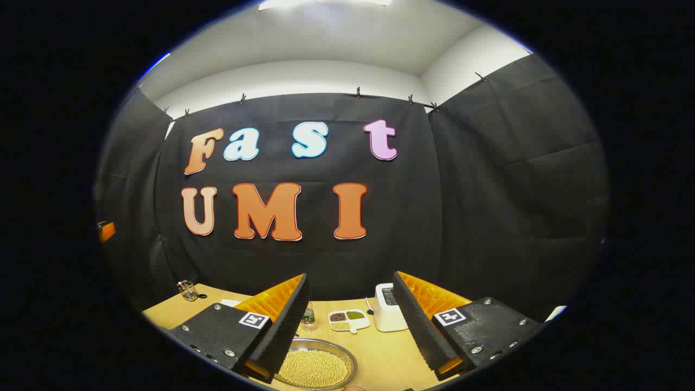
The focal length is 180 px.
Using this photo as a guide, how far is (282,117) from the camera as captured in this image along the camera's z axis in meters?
0.86

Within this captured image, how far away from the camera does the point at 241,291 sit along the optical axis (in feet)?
2.31

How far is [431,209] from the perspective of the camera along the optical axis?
0.90m

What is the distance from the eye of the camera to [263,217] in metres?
0.76

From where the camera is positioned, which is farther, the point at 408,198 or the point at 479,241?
the point at 408,198

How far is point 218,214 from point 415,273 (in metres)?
1.13

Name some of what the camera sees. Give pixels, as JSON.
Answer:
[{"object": "bean dish", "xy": [315, 368]}]

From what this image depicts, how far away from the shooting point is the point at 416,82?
1.66 metres

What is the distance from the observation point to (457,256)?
734mm

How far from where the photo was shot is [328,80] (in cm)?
157.3

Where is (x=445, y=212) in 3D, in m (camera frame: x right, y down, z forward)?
(0.551, 0.083, 0.879)

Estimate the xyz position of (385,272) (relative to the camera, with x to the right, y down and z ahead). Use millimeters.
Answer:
(199, 450, 854)

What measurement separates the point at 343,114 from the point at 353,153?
0.30 m

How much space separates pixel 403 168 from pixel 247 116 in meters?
1.02

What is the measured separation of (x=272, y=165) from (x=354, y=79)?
1710 millimetres

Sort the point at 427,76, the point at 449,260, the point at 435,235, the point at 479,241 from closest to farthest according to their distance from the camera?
the point at 479,241 → the point at 449,260 → the point at 435,235 → the point at 427,76

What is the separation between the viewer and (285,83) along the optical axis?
1.50 meters
